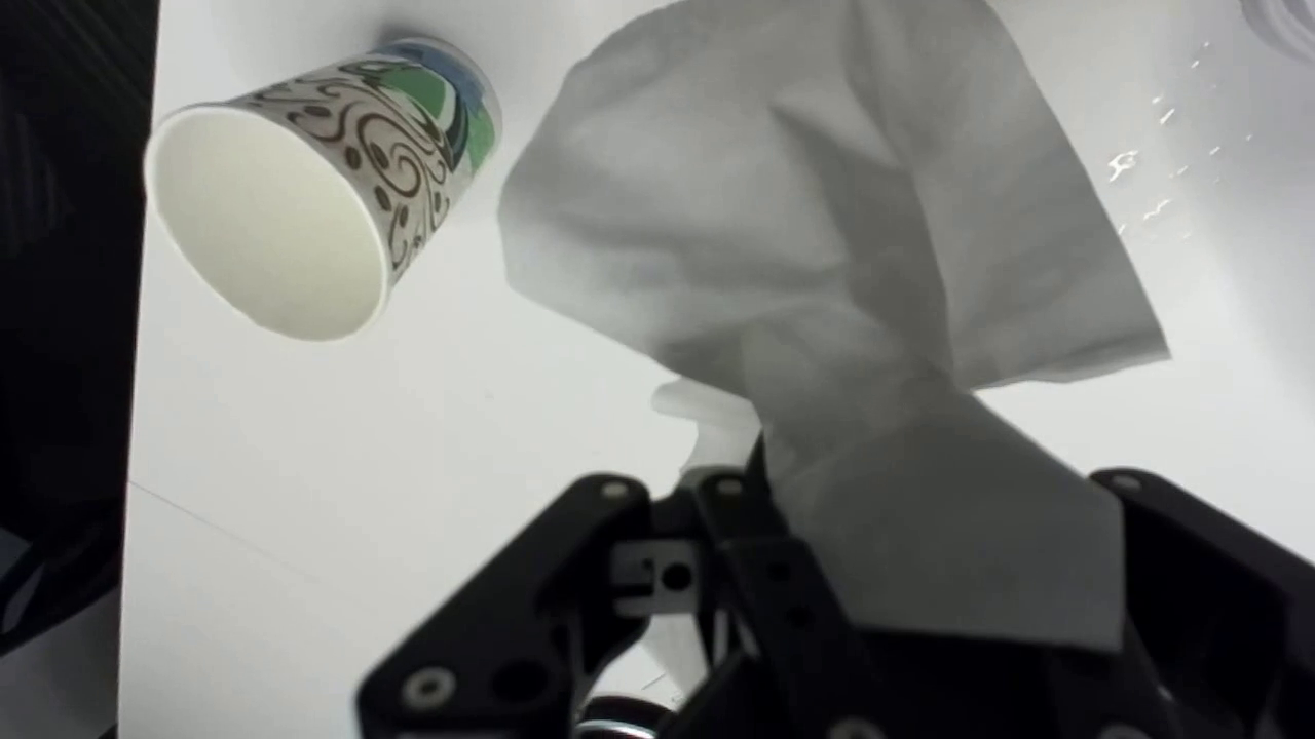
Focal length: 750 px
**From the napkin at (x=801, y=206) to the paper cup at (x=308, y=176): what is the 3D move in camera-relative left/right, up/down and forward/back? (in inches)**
5.4 to the left; 1.2 up; 3.6 forward

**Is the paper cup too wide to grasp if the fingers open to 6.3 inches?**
no

